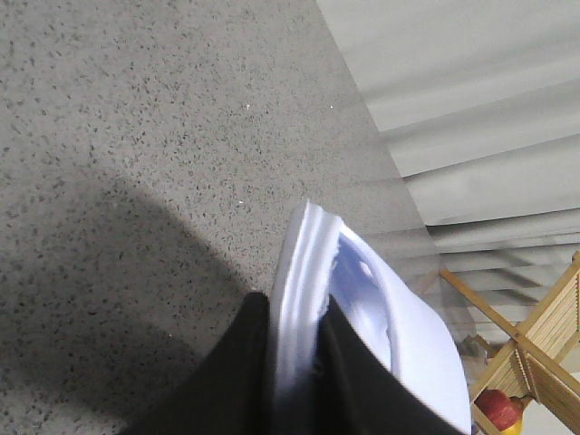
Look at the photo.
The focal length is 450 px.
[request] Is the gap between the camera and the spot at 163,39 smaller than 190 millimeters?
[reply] no
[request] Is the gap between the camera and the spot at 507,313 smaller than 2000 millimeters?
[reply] yes
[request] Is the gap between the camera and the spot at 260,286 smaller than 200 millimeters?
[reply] no
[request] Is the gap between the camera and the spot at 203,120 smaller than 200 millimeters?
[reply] no
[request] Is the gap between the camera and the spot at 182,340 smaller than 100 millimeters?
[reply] no
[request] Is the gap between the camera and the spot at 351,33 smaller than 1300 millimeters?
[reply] yes
